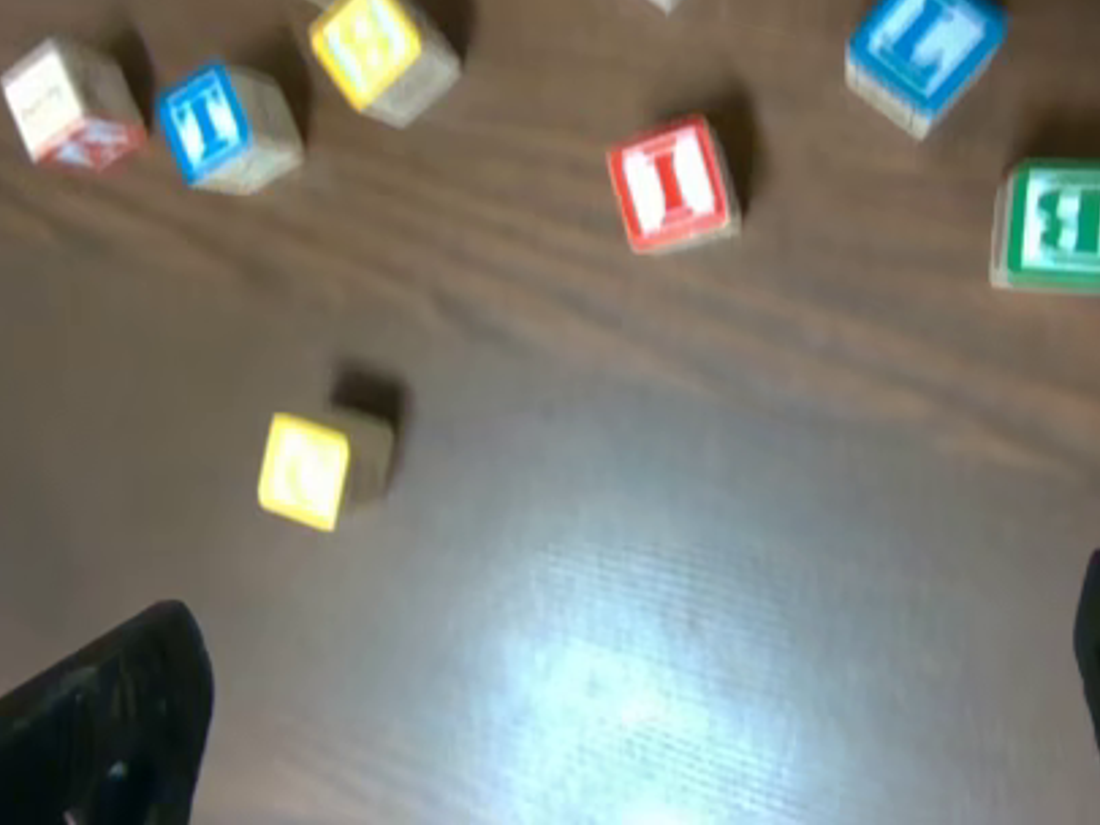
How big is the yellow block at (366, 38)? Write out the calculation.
Actual size ≈ 3.2 cm
Opposite edges: (330, 75), (401, 4)
Size in the image = sqrt((401 - 330)^2 + (75 - 4)^2) = 100 px
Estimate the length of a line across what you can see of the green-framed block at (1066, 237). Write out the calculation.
Actual size ≈ 3.4 cm
Opposite edges: (1062, 292), (1072, 160)
Size in the image = sqrt((1072 - 1062)^2 + (292 - 160)^2) = 132 px
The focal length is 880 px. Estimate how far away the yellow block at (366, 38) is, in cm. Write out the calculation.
Distance = focal length * actual size / size in the image = 880 * 3.2 / 100 = 28.2 cm
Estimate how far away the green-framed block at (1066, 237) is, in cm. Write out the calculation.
Distance = focal length * actual size / size in the image = 880 * 3.4 / 132 = 22.7 cm
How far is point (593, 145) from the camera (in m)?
0.29
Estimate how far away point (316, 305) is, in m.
0.32
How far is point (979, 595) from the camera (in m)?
0.26
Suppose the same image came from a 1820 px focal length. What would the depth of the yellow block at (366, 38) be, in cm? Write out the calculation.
Distance = focal length * actual size / size in the image = 1820 * 3.2 / 100 = 58.2 cm
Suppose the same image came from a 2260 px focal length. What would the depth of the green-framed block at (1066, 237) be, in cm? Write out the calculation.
Distance = focal length * actual size / size in the image = 2260 * 3.4 / 132 = 58.2 cm
